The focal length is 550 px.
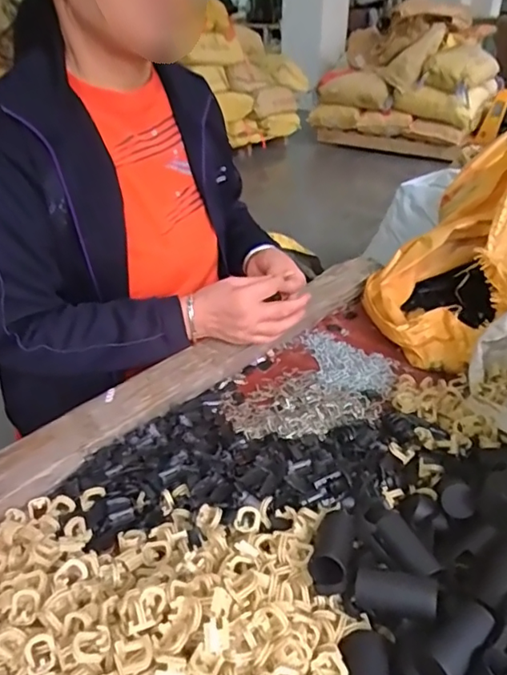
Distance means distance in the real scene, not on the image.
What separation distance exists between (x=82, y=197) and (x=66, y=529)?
0.375 m

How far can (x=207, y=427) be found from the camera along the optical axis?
0.643 meters

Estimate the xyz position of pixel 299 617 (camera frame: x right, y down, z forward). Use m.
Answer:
(0.036, 0.221, 0.433)

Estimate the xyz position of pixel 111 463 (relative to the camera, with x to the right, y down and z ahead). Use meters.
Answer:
(-0.148, 0.131, 0.575)

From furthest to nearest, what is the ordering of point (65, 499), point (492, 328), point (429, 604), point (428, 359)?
point (428, 359) → point (492, 328) → point (65, 499) → point (429, 604)

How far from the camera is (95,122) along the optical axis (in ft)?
2.160

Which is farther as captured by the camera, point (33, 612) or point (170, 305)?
point (170, 305)

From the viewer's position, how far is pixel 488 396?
25.71 inches

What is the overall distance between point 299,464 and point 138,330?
0.277m

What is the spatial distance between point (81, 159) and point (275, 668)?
1.767 feet

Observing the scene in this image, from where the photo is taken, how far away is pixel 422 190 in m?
1.181

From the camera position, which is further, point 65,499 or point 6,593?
point 65,499

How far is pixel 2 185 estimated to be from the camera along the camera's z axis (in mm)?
614

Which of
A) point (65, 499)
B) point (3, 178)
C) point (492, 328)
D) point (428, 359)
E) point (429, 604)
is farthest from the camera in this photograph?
point (428, 359)

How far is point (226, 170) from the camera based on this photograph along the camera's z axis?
870 mm

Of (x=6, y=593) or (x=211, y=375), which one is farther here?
(x=211, y=375)

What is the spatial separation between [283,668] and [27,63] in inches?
26.65

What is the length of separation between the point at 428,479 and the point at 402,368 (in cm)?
23.2

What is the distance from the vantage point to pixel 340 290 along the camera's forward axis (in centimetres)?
89.5

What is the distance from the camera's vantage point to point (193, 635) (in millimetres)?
398

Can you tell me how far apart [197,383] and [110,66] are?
0.397 metres

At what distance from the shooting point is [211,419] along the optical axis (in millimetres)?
654

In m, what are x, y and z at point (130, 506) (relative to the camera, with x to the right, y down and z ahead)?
(-0.121, 0.166, 0.542)
